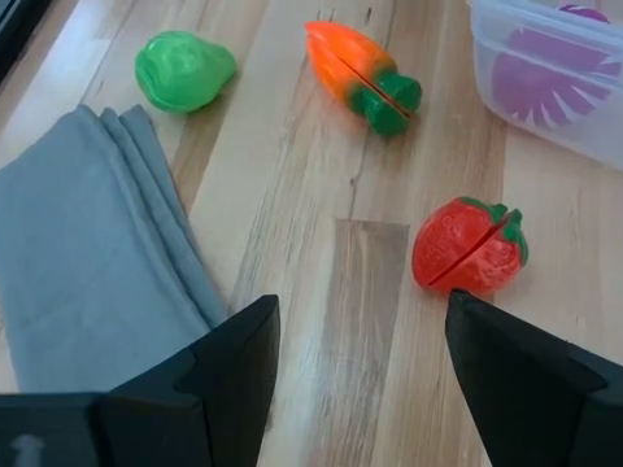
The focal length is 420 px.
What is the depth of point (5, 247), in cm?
26.0
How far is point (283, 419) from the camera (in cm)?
19.6
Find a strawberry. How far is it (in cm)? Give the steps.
Location: (469, 247)
Opposite edges: (413, 245), (527, 245)
Size in pixels = 527 − 413 = 114 px
True size ≈ 4.7 cm
Depth = focal length × true size / size in pixels = 420 × 4.7 / 114 = 17.3 cm
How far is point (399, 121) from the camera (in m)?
0.226
